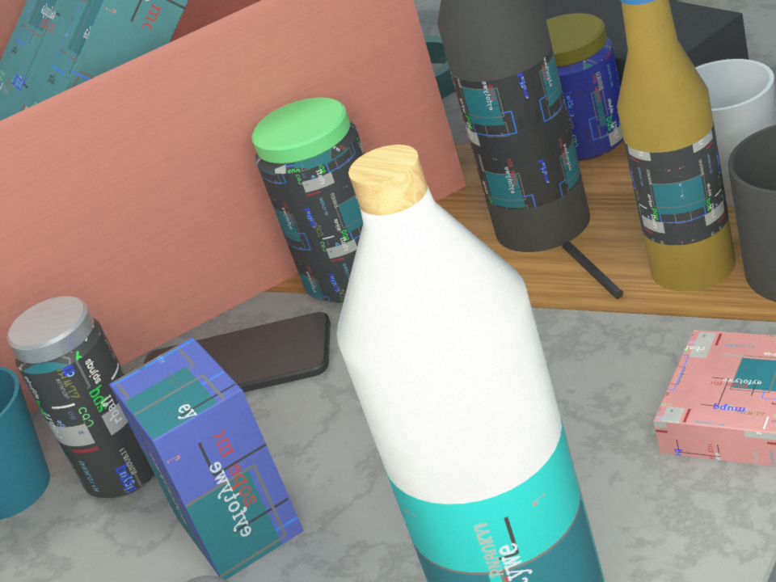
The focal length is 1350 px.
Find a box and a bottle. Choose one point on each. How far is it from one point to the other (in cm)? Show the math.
Box: pixel (208, 457), depth ≈ 80.1 cm
Bottle: pixel (457, 390), depth ≈ 57.9 cm
Offset across the image ≈ 14.7 cm
Depth offset = 80.1 − 57.9 = 22.2 cm
Straight-line distance = √(offset across the image² + depth offset²) = √(14.7² + 22.2²) = 26.6 cm
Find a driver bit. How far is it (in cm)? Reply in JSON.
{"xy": [592, 270], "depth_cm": 98.8}
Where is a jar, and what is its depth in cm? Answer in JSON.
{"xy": [314, 189], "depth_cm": 99.1}
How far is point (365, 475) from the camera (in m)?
0.887
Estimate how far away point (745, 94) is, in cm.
101.8
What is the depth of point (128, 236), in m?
1.027
